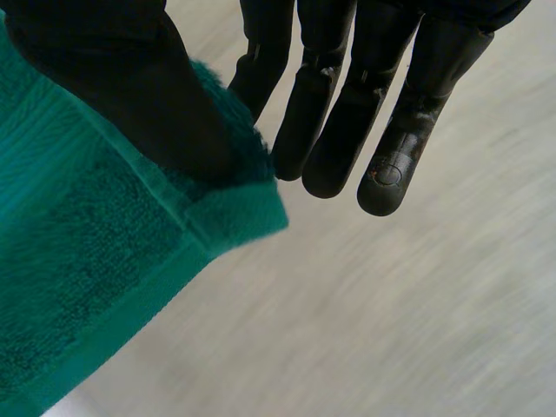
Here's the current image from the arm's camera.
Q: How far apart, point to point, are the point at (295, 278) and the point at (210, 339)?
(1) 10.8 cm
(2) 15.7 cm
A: 2
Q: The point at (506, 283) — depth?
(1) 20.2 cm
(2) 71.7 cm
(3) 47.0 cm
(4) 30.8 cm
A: 3
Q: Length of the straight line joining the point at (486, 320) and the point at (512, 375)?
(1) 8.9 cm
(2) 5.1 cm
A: 1
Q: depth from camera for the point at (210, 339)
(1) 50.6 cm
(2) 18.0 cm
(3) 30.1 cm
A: 1
